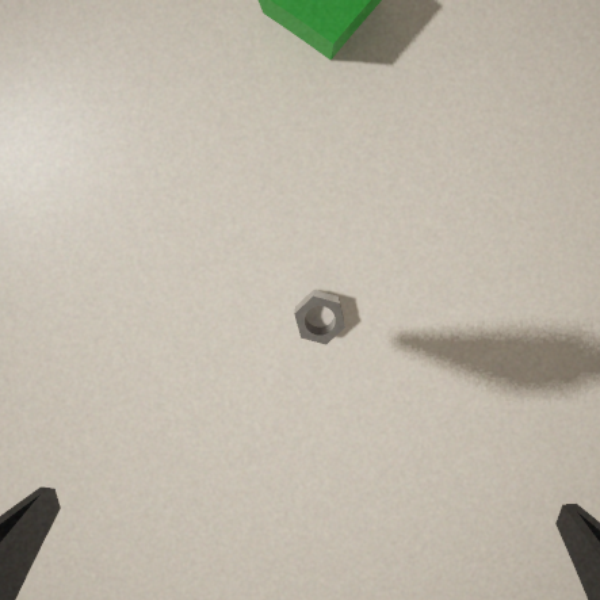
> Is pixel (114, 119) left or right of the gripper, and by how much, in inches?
left: 2.8
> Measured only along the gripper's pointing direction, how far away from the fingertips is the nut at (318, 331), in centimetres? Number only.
10.5
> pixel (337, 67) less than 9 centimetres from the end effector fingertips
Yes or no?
no
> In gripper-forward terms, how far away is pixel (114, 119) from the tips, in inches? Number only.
4.3
